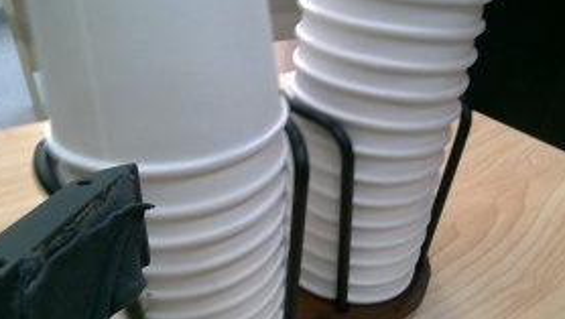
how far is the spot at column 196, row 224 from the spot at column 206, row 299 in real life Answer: approx. 38 mm
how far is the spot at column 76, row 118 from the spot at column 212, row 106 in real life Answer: approx. 40 mm
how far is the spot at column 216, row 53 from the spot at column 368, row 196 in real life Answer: approx. 112 mm
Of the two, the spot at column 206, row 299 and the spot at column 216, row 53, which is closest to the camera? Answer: the spot at column 216, row 53
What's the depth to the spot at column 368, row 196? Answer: approx. 212 mm
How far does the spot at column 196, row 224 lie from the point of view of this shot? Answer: approx. 149 mm
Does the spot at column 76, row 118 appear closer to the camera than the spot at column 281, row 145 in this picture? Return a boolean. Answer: true
